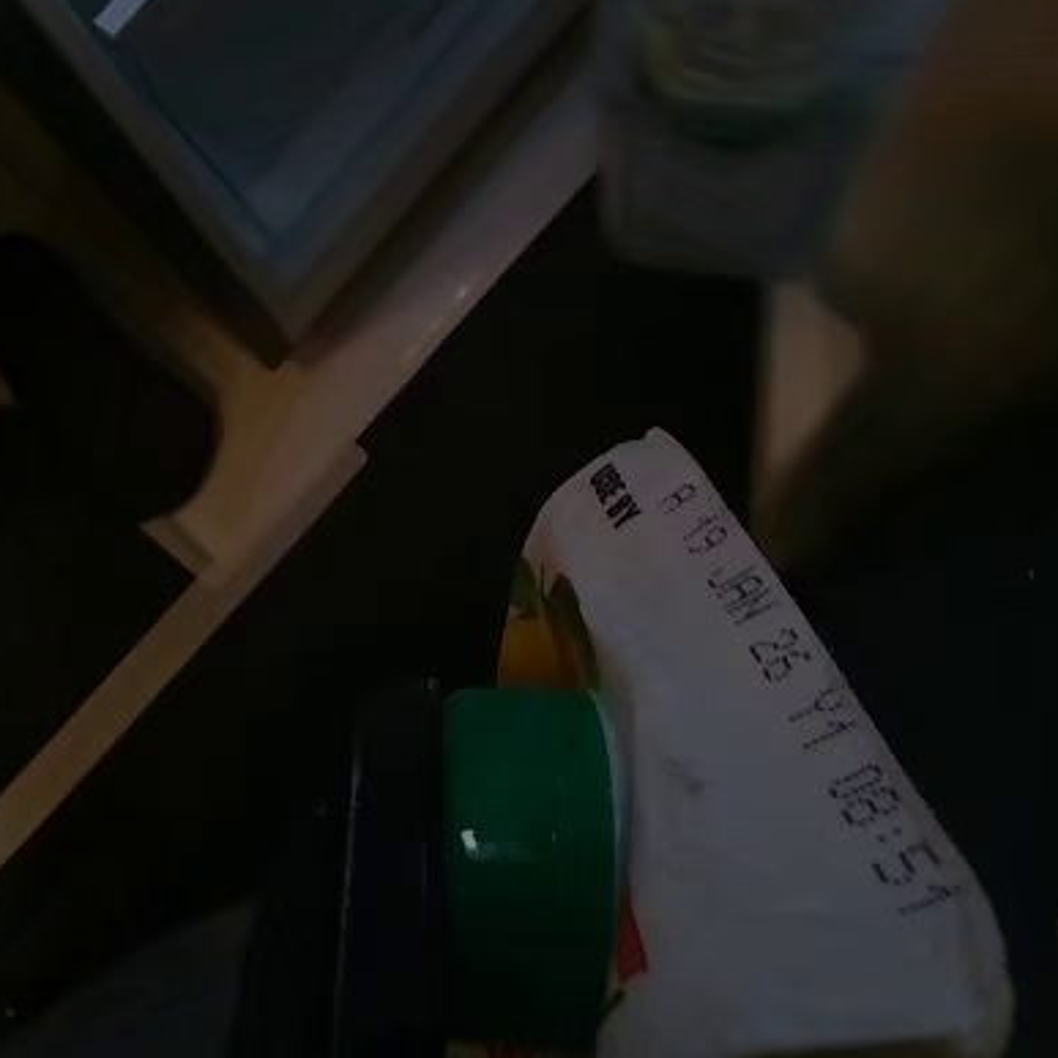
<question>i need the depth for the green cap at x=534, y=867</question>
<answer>Around 0.076 metres.</answer>
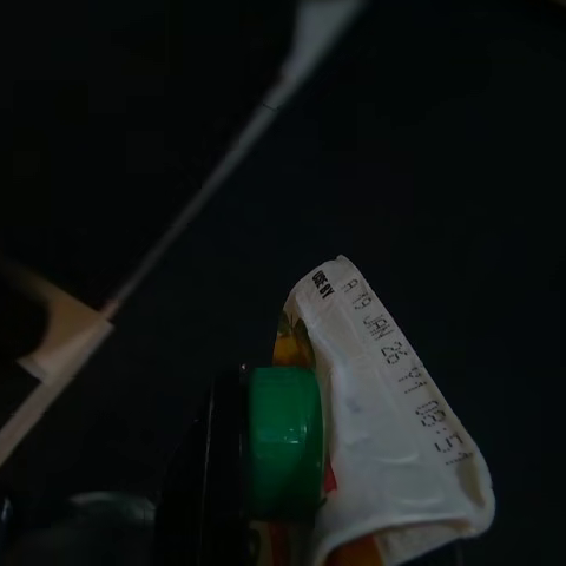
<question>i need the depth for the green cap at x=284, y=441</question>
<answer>Around 0.079 metres.</answer>
